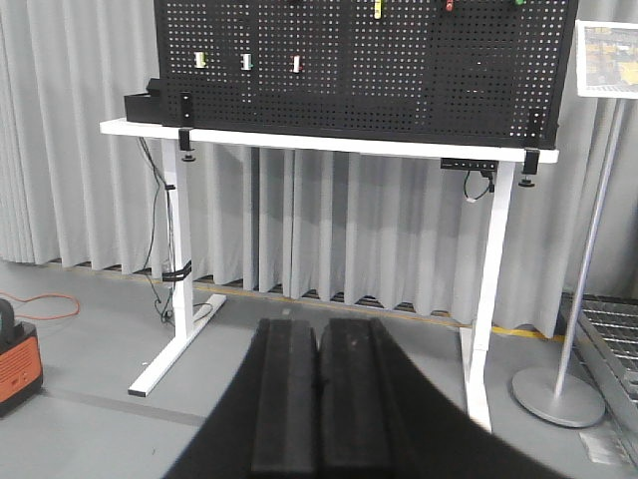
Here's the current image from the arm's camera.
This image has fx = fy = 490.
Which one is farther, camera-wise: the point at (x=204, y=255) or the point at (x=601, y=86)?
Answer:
point at (x=204, y=255)
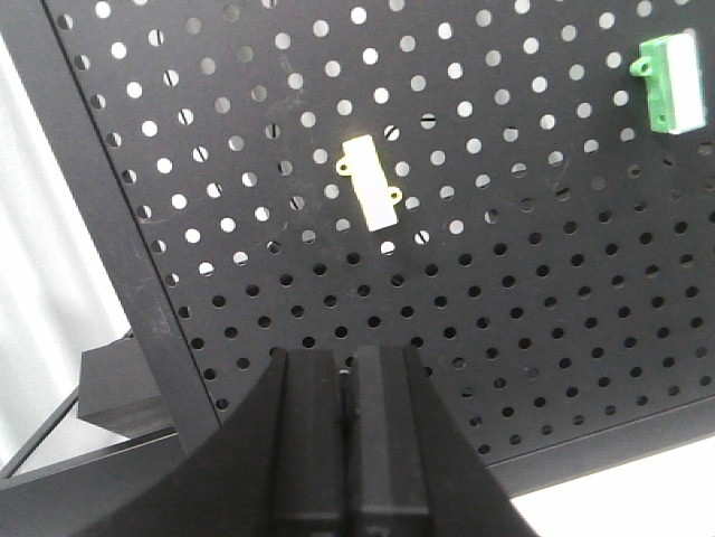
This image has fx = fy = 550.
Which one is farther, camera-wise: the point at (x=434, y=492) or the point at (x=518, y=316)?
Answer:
point at (x=518, y=316)
